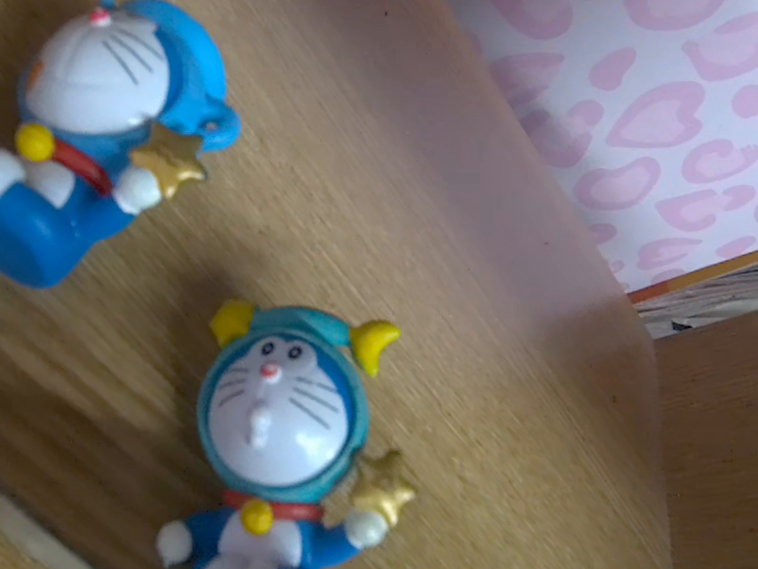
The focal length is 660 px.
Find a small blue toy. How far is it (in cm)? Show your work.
Position in the image: (125, 110)
Endpoints: (33, 65), (138, 213)
Apparent size = sqrt((138 - 33)^2 + (213 - 65)^2) = 181 px
Physical size: about 2.6 cm
Depth = focal length * physical size / apparent size = 660 * 2.6 / 181 = 9.5 cm
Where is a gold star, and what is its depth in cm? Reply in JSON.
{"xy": [171, 154], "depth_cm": 9.3}
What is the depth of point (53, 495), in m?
0.096
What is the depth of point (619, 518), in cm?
24.3
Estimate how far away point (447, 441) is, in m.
0.176
